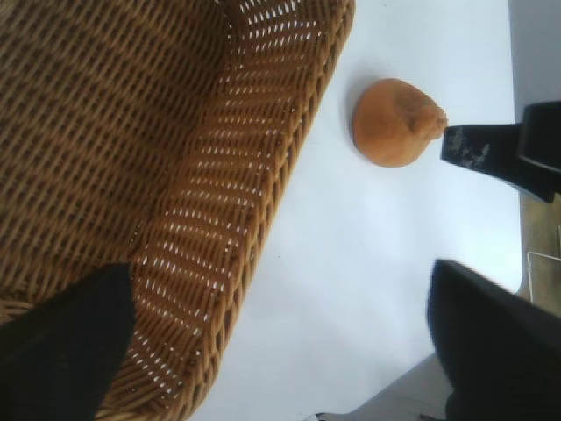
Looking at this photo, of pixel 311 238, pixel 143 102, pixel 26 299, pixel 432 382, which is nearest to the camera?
pixel 26 299

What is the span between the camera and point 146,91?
0.910ft

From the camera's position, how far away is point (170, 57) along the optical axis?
285mm

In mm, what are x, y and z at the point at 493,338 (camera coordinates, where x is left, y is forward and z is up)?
(-39, 85, -26)

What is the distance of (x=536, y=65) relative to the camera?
643mm

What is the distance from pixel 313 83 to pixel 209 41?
0.090m

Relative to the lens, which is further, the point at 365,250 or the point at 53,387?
the point at 365,250

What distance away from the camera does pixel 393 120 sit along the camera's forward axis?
40.0cm

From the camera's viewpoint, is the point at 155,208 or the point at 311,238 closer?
the point at 155,208

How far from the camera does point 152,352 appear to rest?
0.230m

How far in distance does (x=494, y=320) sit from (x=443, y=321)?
2.2 centimetres

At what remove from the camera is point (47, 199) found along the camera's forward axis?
0.802ft

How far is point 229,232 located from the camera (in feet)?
0.787

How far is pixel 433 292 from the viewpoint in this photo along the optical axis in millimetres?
112

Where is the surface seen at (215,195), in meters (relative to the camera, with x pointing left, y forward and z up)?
(0.041, 0.261, 0.002)

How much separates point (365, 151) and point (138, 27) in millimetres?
225

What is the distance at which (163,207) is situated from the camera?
0.280 m

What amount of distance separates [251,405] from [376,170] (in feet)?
0.780

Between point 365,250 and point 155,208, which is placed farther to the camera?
point 365,250

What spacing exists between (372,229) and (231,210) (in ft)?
0.747

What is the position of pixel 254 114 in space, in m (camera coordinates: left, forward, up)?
(0.019, 0.274, 0.051)

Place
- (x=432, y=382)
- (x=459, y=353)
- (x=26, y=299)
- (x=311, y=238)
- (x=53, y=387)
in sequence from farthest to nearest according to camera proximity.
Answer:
(x=432, y=382) → (x=311, y=238) → (x=26, y=299) → (x=459, y=353) → (x=53, y=387)

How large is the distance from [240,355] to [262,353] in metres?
0.021
